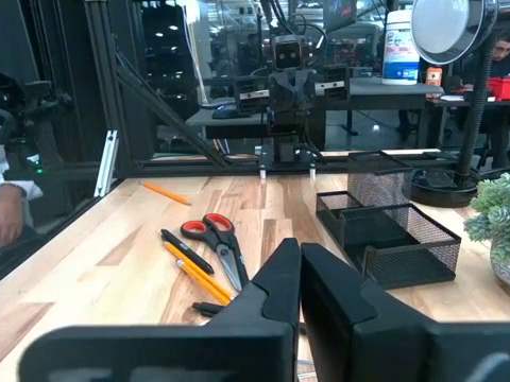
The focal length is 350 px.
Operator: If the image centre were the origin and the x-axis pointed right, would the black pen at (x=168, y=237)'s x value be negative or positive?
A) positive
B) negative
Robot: B
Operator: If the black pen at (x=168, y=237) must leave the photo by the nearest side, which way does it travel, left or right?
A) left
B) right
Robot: A
